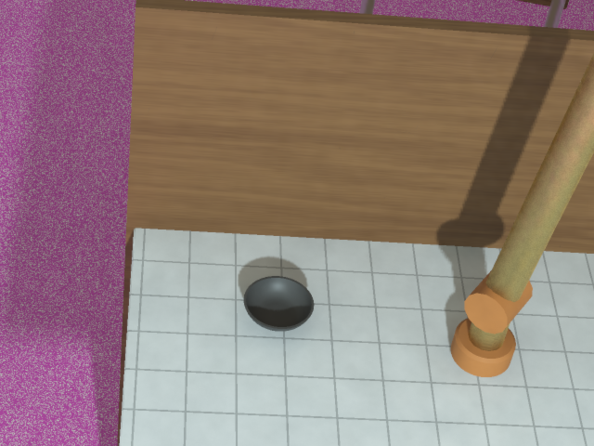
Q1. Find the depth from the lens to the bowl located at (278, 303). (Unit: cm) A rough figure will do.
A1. 174 cm

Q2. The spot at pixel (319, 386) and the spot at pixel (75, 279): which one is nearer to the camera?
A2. the spot at pixel (319, 386)

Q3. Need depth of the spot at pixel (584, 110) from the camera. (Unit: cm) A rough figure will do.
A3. 139 cm

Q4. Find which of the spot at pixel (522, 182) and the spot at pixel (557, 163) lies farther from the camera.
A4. the spot at pixel (522, 182)

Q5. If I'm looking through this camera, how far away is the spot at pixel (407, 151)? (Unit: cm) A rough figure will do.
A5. 173 cm

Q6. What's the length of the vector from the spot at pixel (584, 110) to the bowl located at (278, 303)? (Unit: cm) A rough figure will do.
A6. 51 cm

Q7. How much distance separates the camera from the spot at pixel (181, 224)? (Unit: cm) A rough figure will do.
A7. 180 cm

